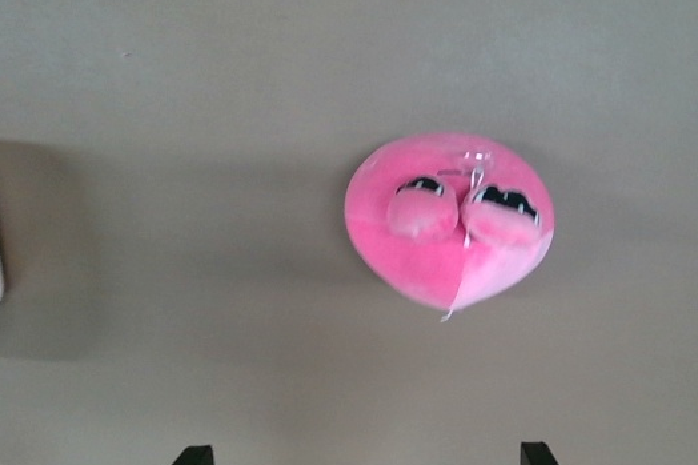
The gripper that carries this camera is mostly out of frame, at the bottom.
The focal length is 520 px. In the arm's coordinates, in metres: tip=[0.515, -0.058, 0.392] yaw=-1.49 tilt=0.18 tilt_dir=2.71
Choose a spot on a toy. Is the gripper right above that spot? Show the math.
Toy: pixel (450, 213)
Going straight down, the gripper lands at: (413, 258)
Error right in the picture ≈ 0.027 m
Error up in the picture ≈ 0.041 m
Picture right, in the arm's axes = (cos(yaw), sin(yaw)) = (cos(-1.49), sin(-1.49)) = (0.081, -0.997)
Picture up, in the arm's axes = (-sin(yaw), cos(yaw)) = (0.997, 0.081)
Move = error right × picture right + error up × picture up = 0.027 × (0.081, -0.997) + 0.041 × (0.997, 0.081) = (0.043, -0.024) m
Target = tip + move = (0.515, -0.058) + (0.043, -0.024) = (0.558, -0.082) m
Length of the move = √(0.043² + (-0.024)²) = 0.049 m
Lined up (within 0.02 m)? 0.049 ≥ 0.02, so no
